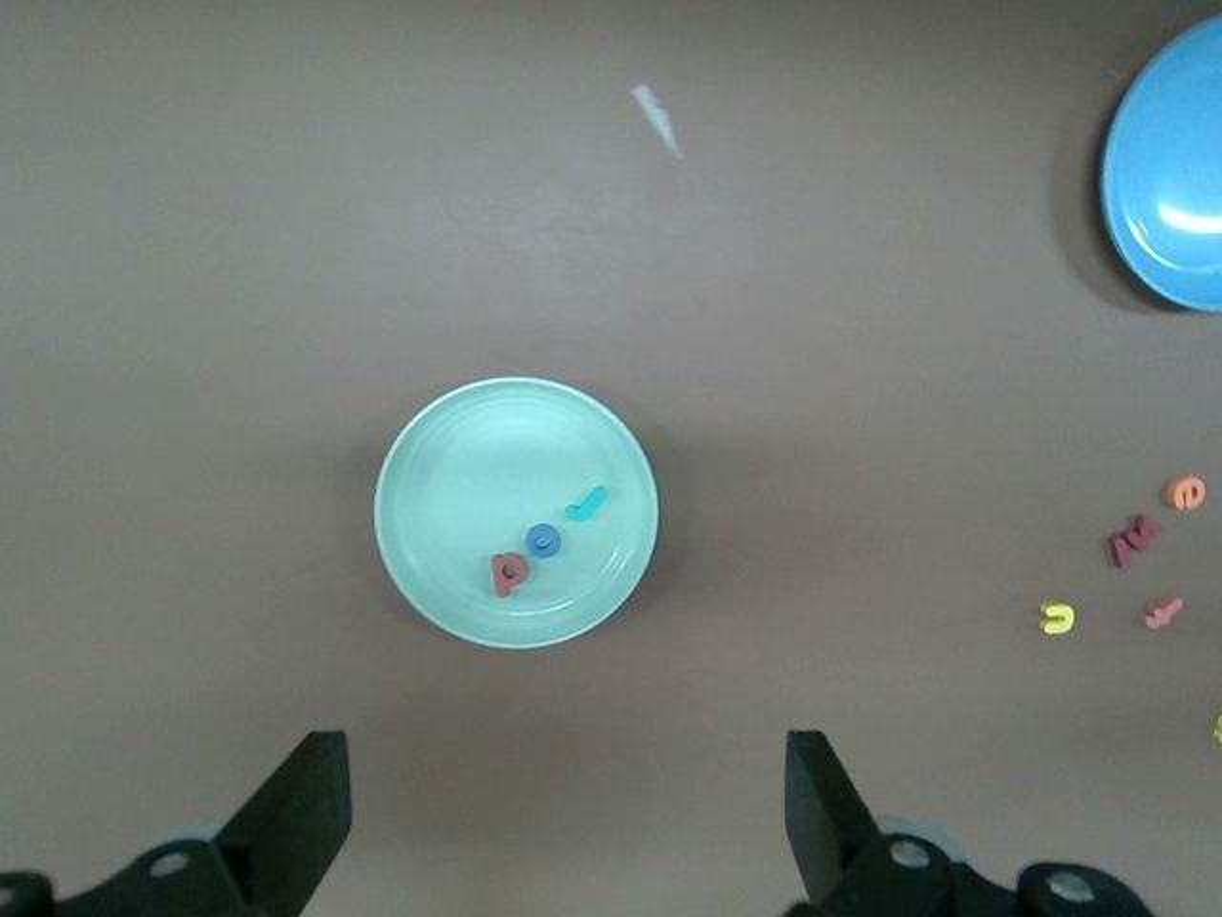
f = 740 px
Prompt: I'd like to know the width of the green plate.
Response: 197 millimeters

